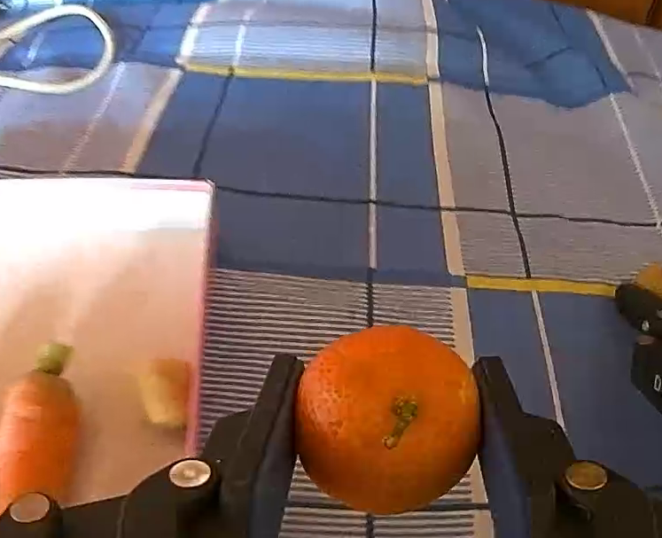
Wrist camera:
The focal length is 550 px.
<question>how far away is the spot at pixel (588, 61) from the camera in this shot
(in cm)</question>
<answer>Approximately 34.6 cm.</answer>
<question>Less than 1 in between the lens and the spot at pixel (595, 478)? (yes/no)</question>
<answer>no</answer>
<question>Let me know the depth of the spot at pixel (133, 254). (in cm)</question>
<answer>I'd say 24.5 cm.</answer>
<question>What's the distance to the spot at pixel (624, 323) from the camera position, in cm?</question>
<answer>About 24.0 cm.</answer>
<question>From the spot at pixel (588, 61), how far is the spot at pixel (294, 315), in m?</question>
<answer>It comes to 0.288 m.</answer>
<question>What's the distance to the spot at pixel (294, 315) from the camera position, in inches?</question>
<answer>Around 9.3 in.</answer>
